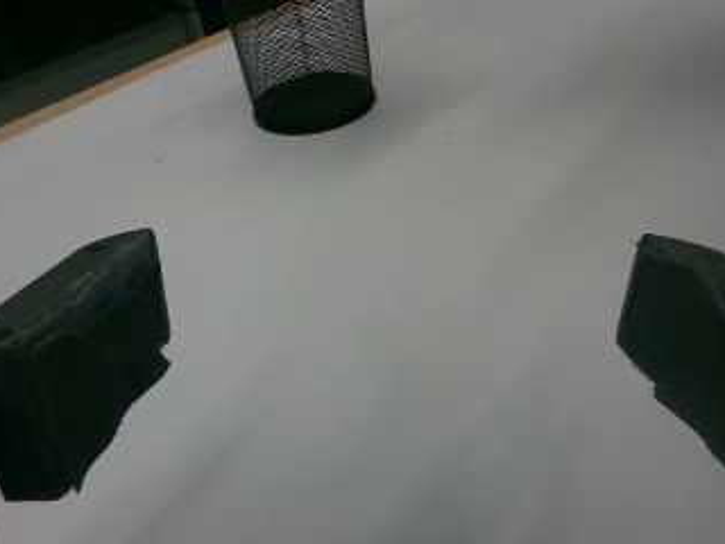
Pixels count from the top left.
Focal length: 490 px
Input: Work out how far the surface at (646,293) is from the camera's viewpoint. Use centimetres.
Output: About 8.3 centimetres.
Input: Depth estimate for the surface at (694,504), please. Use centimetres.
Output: About 12.9 centimetres.
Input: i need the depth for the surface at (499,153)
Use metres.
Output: About 0.263 metres.
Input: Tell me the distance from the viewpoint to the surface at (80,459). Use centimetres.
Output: About 6.9 centimetres.
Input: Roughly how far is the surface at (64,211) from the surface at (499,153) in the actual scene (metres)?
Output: About 0.245 metres.
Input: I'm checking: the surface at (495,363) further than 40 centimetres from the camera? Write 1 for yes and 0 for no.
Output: 0
